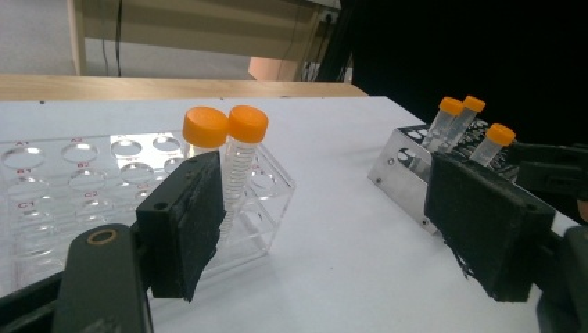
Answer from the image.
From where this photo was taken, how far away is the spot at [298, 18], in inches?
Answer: Its depth is about 66.0 inches.
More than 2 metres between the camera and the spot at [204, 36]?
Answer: no
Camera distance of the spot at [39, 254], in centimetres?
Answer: About 12.1 centimetres from the camera.
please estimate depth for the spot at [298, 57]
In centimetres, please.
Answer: Its depth is about 181.6 centimetres.
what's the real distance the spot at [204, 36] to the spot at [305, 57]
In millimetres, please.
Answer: ~614 millimetres
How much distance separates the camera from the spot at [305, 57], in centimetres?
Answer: Looks like 182.8 centimetres.
